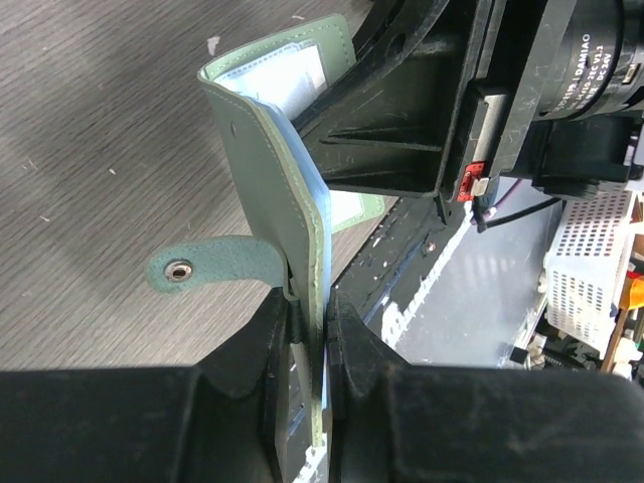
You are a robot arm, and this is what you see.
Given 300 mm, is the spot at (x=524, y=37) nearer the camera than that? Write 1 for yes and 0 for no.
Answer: 1
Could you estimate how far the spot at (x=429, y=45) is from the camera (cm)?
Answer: 15.0 cm
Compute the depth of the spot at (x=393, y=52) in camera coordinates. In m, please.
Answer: 0.154 m
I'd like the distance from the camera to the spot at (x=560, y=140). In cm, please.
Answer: 39.6 cm
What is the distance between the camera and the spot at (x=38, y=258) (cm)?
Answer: 18.0 cm
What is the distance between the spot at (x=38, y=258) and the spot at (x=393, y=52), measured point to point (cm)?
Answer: 16.5 cm
